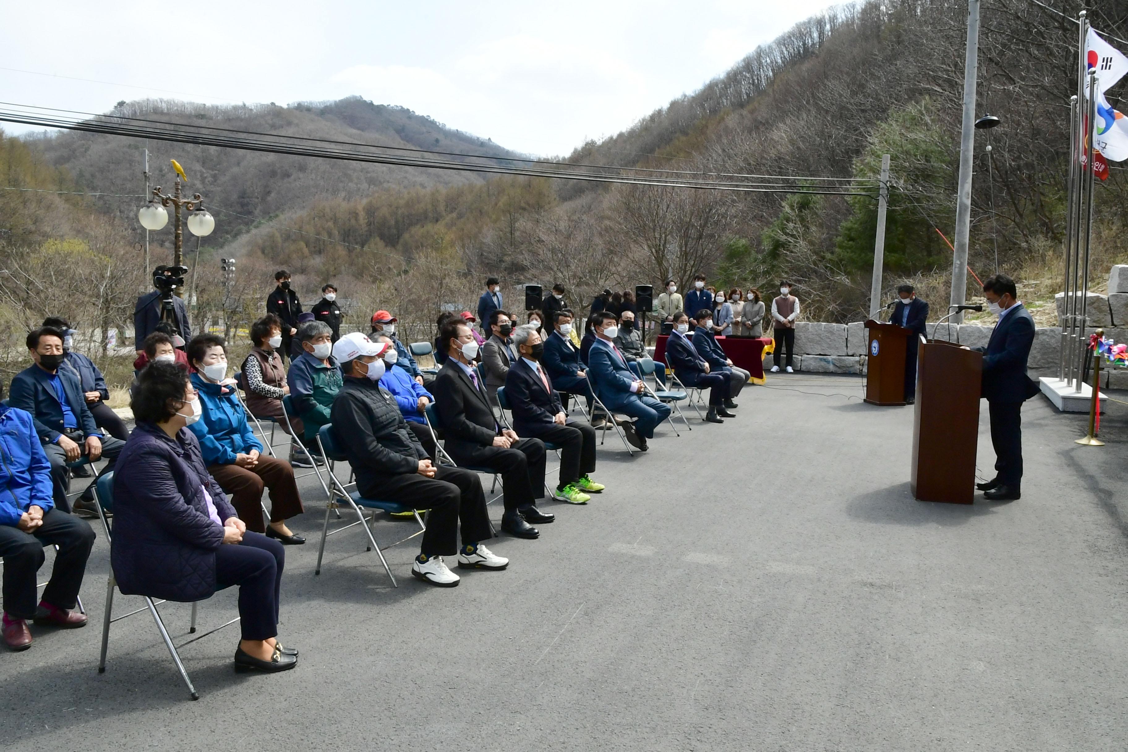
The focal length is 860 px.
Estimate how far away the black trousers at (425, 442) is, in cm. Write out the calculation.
Opposite edges: (407, 421), (434, 461)
True size ≈ 41.6 cm
Size in pixels = sqrt((434 - 407)^2 + (461 - 421)^2) = 48 px
Distance = focal length * true size / size in pixels = 860 * 41.6 / 48 = 745.3 cm
